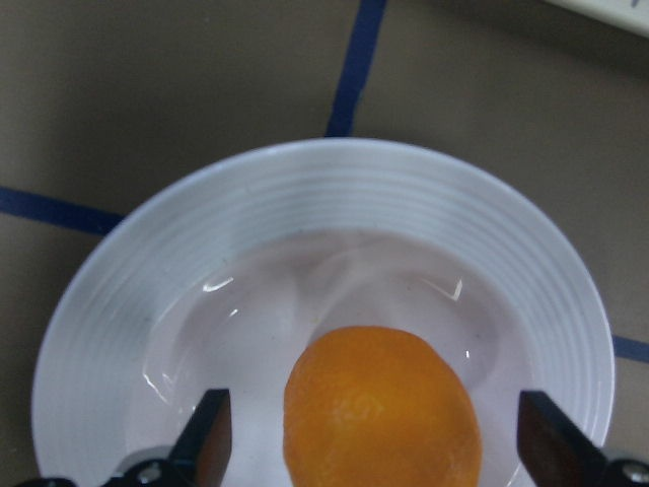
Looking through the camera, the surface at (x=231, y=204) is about 15.3 centimetres away.
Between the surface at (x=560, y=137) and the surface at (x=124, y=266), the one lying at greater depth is the surface at (x=560, y=137).
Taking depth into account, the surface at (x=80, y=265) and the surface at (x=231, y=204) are 7.8 centimetres apart.
